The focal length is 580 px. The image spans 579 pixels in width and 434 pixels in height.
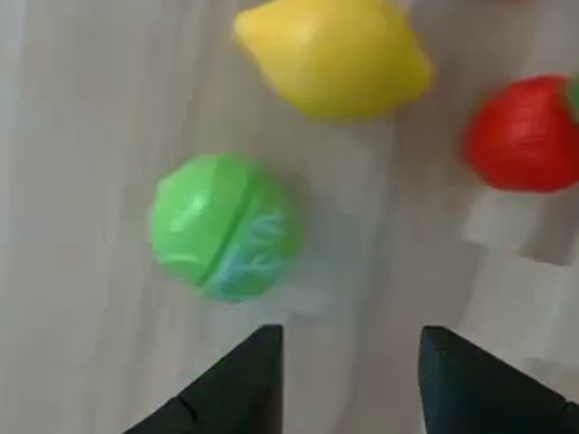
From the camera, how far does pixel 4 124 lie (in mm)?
227

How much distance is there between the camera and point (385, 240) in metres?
0.224

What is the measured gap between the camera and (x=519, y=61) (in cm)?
20.4

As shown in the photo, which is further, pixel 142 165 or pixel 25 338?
pixel 25 338

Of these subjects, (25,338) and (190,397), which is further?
(25,338)

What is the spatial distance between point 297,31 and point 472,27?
6.9 cm

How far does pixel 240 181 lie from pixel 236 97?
0.143 feet

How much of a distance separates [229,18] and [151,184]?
0.224 feet

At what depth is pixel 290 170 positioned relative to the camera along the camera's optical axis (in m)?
0.220

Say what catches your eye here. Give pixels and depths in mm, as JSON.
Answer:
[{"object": "strawberry", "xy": [531, 133], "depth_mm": 179}, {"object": "green ball", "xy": [224, 225], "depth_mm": 185}, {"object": "lemon", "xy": [335, 50], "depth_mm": 173}]

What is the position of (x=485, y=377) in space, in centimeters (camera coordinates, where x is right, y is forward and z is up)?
(2.8, 8.0, -2.3)

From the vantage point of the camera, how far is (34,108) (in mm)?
225

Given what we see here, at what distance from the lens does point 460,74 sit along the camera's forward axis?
0.206 metres

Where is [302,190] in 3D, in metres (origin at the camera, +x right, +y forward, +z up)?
(0.005, 0.221, 0.010)

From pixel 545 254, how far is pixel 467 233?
1.25 inches

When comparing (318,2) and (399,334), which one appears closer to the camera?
(318,2)

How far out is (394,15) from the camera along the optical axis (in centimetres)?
17.5

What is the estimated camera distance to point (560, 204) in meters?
0.214
